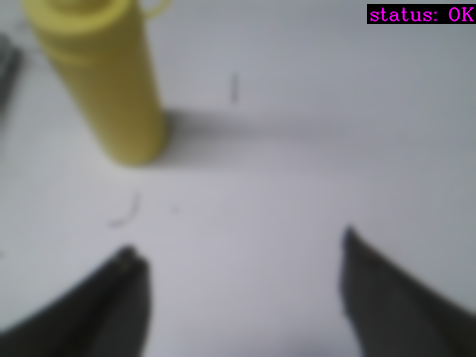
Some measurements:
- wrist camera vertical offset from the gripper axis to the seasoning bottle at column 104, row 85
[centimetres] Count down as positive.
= -3.9
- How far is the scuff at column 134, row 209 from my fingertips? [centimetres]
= 23.4
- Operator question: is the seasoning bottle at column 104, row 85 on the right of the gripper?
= no
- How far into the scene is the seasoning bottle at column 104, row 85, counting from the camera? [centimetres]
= 23.2
